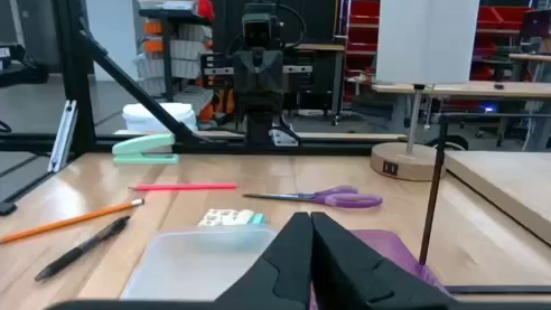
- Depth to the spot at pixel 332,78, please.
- 14.2 feet
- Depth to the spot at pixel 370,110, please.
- 11.0 feet
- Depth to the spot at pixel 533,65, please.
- 11.5 feet
